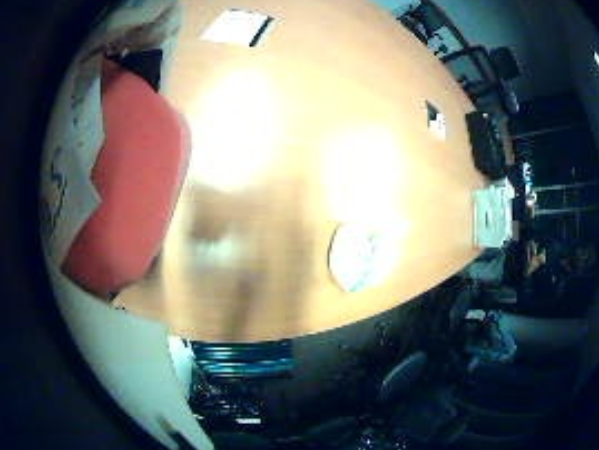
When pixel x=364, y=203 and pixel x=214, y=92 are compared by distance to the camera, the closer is pixel x=214, y=92.
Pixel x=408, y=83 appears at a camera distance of 38.7 cm.
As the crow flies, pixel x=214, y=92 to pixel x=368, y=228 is 39.1 cm.
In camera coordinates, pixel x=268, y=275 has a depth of 31.7 cm.
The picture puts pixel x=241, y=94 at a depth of 26.4 cm.
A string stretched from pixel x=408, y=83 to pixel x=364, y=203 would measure 53.8 cm.
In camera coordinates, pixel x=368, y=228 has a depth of 26.6 cm.
